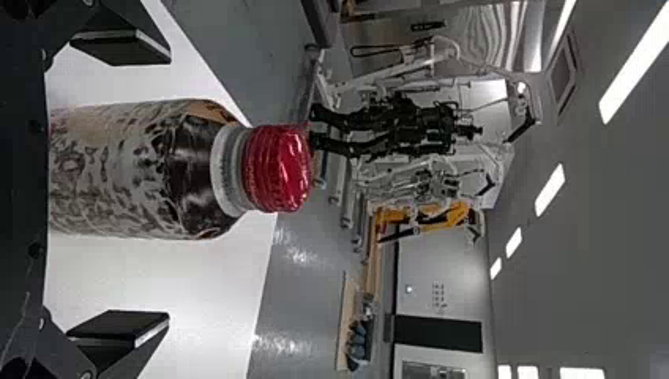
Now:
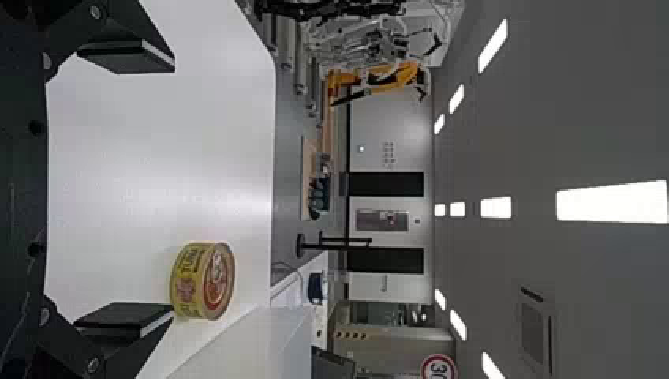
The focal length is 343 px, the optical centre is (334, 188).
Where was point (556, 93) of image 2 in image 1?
[640, 242]
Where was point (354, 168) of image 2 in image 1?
[401, 310]
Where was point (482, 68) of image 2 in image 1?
[540, 211]
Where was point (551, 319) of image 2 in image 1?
out of view
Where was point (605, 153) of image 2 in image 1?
out of view
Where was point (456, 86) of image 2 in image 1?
[513, 228]
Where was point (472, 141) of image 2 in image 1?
[538, 290]
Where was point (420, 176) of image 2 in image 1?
[476, 326]
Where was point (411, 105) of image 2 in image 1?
[463, 246]
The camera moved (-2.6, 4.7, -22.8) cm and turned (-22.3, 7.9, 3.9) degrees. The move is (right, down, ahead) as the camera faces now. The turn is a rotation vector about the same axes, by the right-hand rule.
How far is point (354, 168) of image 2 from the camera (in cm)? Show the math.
Match in image 1: (401, 310)
Lens distortion: small
With the camera's turn undone = (401, 310) rotated by (22.3, -7.9, -3.9) degrees = (353, 168)
Disparity in x = 353 - 354 = -1 px, too small to triangulate
Depth ≈ 1020.9 cm
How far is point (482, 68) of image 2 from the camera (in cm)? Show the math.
Match in image 1: (540, 211)
Lens distortion: small
With the camera's turn undone = (540, 211) rotated by (22.3, -7.9, -3.9) degrees = (486, 64)
Disparity in x = 486 - 482 = 4 px, too small to triangulate
Depth ≈ 567.1 cm
